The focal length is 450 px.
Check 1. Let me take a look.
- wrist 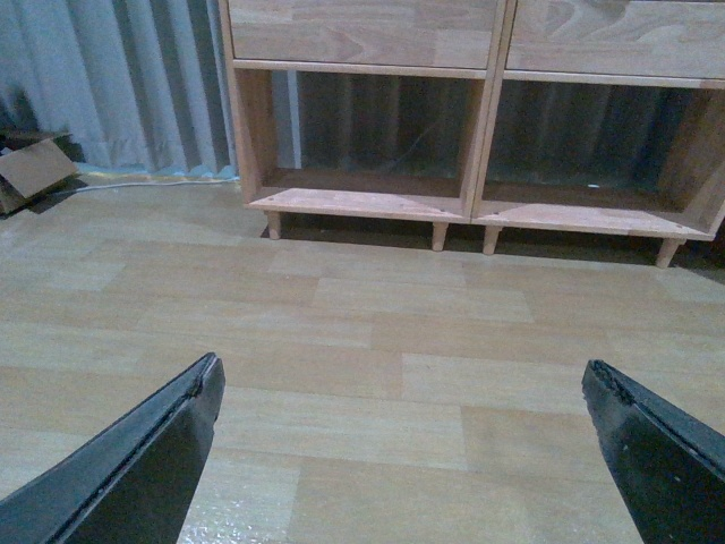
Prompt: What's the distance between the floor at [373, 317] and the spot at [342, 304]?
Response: 8.3 centimetres

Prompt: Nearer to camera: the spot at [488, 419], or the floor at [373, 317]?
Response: The spot at [488, 419]

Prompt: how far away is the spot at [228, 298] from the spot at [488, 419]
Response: 60.6 centimetres

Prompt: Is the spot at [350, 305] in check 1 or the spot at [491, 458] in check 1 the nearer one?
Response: The spot at [491, 458] in check 1

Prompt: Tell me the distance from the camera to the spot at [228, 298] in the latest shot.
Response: 101.5 centimetres

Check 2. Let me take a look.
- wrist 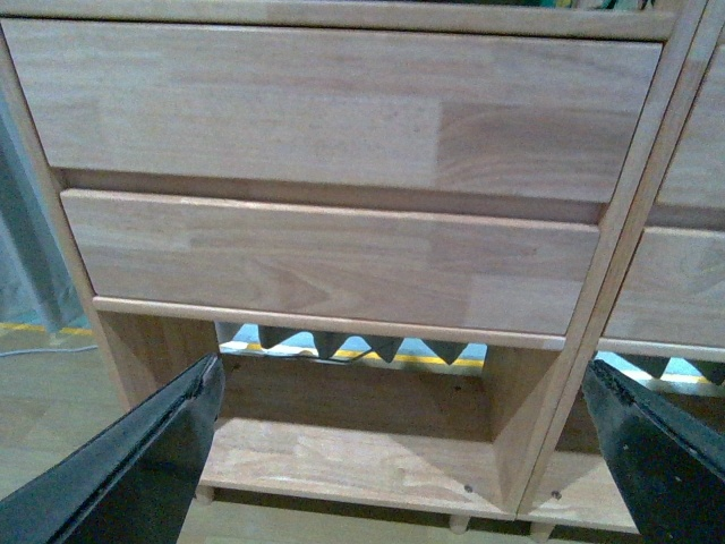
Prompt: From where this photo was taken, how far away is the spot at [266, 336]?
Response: 80.6 centimetres

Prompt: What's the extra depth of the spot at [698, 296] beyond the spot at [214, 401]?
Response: 36.2 centimetres

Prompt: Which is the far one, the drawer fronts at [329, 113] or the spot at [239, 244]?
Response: The spot at [239, 244]

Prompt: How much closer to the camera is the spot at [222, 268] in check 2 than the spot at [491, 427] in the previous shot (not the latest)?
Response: 24.3 centimetres

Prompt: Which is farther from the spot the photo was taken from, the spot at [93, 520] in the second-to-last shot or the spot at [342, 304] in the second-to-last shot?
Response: The spot at [342, 304] in the second-to-last shot

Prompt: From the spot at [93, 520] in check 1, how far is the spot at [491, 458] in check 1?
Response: 71.2 centimetres

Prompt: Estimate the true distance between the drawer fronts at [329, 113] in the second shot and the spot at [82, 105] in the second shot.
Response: 23.3 centimetres

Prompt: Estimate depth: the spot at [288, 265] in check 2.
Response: 48.4 centimetres

